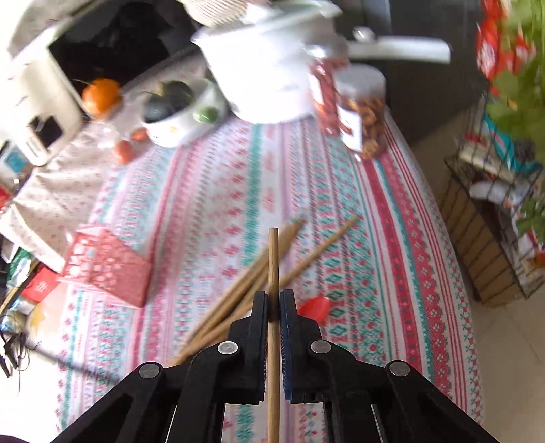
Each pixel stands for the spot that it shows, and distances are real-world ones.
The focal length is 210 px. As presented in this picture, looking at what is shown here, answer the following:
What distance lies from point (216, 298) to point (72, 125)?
0.661 metres

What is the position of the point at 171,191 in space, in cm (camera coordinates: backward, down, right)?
(-38.5, -6.1, -17.0)

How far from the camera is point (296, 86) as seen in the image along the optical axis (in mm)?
329

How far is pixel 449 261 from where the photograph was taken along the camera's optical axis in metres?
0.217

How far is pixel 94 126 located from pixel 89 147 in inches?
2.45

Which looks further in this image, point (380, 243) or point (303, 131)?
point (303, 131)

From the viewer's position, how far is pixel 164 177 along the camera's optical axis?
410mm

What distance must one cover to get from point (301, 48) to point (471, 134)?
34.9 cm

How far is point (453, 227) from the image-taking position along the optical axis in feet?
1.438

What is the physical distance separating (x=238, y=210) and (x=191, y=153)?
0.180 m

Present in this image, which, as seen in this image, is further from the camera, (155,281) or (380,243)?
(155,281)

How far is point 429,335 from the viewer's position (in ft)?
0.604

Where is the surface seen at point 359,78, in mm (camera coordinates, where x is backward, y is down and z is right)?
(-231, -169, 97)

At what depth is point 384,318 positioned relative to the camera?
21.1cm

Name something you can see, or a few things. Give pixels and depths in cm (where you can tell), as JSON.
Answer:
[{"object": "wooden chopstick", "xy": [273, 259]}, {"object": "red spoon", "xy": [315, 307], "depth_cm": 23.0}]

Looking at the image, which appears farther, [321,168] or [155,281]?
[321,168]

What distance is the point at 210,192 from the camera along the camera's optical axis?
0.360 metres

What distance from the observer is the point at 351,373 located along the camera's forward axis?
61mm
